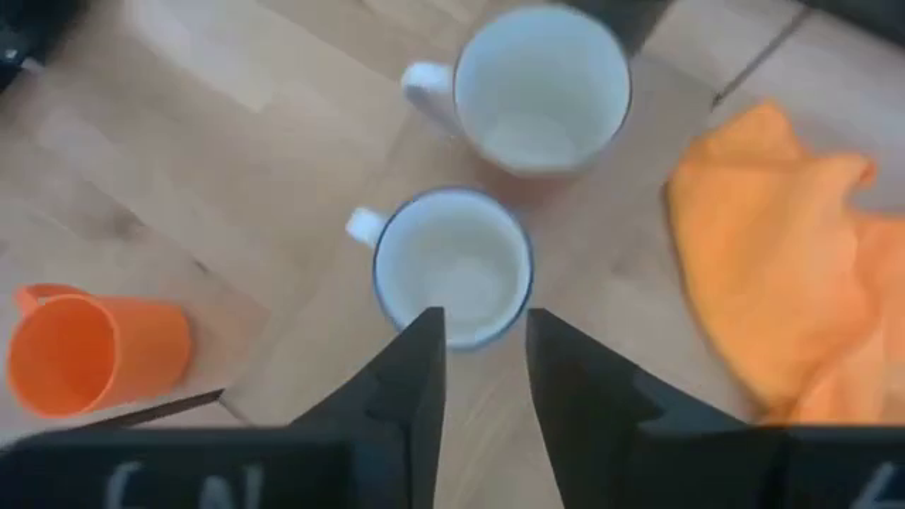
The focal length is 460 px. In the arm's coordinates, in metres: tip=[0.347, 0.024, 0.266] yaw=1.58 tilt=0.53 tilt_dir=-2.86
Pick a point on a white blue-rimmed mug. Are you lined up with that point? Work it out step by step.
White blue-rimmed mug: at (454, 260)
Where the gripper would land: (511, 327)
Error right in the image ≈ -0.030 m
Error up in the image ≈ 0.035 m
Image right, in the arm's axes = (cos(yaw), sin(yaw)) = (cos(1.58), sin(1.58)) = (-0.009, 1.000)
Image up, in the arm's axes = (-sin(yaw), cos(yaw)) = (-1.000, -0.009)
Move = error right × image right + error up × image up = -0.030 × (-0.009, 1.000) + 0.035 × (-1.000, -0.009) = (-0.035, -0.030) m
Target = tip + move = (0.347, 0.024) + (-0.035, -0.030) = (0.312, -0.006) m
Length of the move = √((-0.035)² + (-0.030)²) = 0.046 m
Lined up (within 0.02 m)? 0.046 ≥ 0.02, so no
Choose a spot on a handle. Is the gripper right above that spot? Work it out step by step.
Handle: at (429, 77)
Where the gripper would land: (511, 327)
Error right in the image ≈ -0.046 m
Error up in the image ≈ 0.143 m
Image right, in the arm's axes = (cos(yaw), sin(yaw)) = (cos(1.58), sin(1.58)) = (-0.009, 1.000)
Image up, in the arm's axes = (-sin(yaw), cos(yaw)) = (-1.000, -0.009)
Move = error right × image right + error up × image up = -0.046 × (-0.009, 1.000) + 0.143 × (-1.000, -0.009) = (-0.143, -0.047) m
Target = tip + move = (0.347, 0.024) + (-0.143, -0.047) = (0.204, -0.023) m
Length of the move = √((-0.143)² + (-0.047)²) = 0.151 m
Lined up (within 0.02 m)? 0.151 ≥ 0.02, so no
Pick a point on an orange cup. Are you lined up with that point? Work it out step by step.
Orange cup: at (99, 347)
Where the gripper would land: (511, 327)
Error right in the image ≈ -0.336 m
Error up in the image ≈ -0.020 m
Image right, in the arm's axes = (cos(yaw), sin(yaw)) = (cos(1.58), sin(1.58)) = (-0.009, 1.000)
Image up, in the arm's axes = (-sin(yaw), cos(yaw)) = (-1.000, -0.009)
Move = error right × image right + error up × image up = -0.336 × (-0.009, 1.000) + (-0.020) × (-1.000, -0.009) = (0.023, -0.336) m
Target = tip + move = (0.347, 0.024) + (0.023, -0.336) = (0.370, -0.312) m
Length of the move = √(0.023² + (-0.336)²) = 0.337 m
Lined up (within 0.02 m)? 0.337 ≥ 0.02, so no
